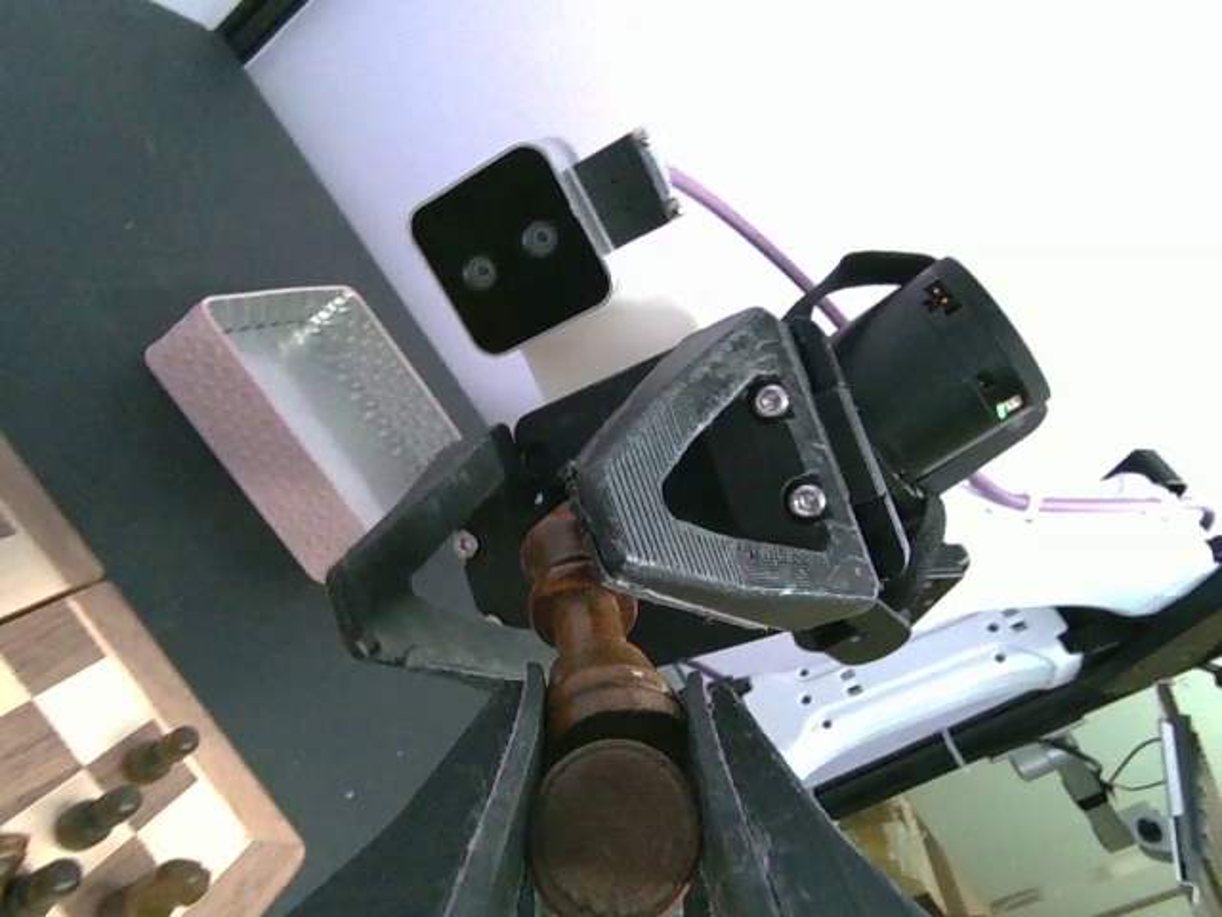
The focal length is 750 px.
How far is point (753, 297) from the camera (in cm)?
72.8
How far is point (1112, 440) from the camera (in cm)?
69.4
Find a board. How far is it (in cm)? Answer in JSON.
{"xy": [90, 688], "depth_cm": 27.6}
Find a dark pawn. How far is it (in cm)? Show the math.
Pixel: (86, 822)
Endpoints: (56, 839), (141, 796)
Size in the image = √((141 - 56)² + (839 - 796)²) = 95 px
Physical size ≈ 3.0 cm
Depth = focal length × physical size / size in the image = 750 × 3.0 / 95 = 23.7 cm
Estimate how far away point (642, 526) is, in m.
0.107
